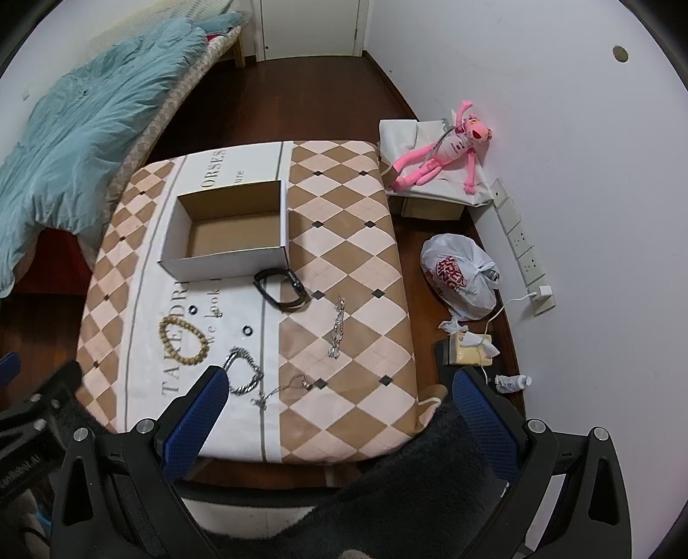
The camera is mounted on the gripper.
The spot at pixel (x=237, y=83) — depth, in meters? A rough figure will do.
~1.50m
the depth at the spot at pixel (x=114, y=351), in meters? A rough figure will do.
~0.30m
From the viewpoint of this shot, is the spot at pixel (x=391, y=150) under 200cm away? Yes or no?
yes
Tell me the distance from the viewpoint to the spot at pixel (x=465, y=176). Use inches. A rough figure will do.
~33in
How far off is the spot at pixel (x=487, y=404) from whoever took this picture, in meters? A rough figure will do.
~0.08m
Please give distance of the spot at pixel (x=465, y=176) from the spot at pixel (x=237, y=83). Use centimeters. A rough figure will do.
~177cm
